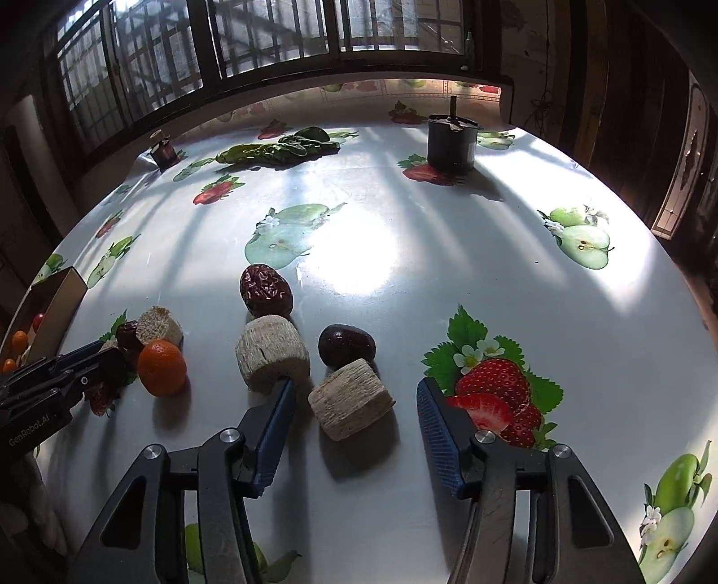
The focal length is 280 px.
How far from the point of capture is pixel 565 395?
11.1cm

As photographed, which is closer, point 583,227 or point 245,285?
point 245,285

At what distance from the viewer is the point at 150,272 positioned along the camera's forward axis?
21.0cm

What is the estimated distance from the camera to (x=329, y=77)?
32.40 inches

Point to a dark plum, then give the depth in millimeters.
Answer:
(346, 346), 124 millimeters

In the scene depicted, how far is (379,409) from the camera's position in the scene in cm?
10.6

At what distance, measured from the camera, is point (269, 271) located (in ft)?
0.515

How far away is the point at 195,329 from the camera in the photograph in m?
0.162

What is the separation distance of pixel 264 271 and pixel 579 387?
19.6 cm

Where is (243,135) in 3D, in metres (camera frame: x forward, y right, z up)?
(0.480, -0.242, 0.382)

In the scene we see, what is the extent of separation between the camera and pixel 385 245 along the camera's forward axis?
7.67 inches

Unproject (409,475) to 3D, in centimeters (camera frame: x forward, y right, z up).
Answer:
(10.2, 2.3, -7.1)

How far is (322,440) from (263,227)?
0.608 feet

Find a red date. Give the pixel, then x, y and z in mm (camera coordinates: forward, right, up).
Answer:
[266, 290], at (147, -49, 11)

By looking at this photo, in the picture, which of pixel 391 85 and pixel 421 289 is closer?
pixel 421 289

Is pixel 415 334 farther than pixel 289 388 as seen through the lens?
Yes

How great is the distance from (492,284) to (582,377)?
84 millimetres

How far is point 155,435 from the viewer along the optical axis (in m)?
0.117

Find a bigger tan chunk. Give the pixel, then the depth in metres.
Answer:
(273,359), 0.112 metres

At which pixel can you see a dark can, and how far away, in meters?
(450,142), 0.245 meters

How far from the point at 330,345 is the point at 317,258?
0.086 meters
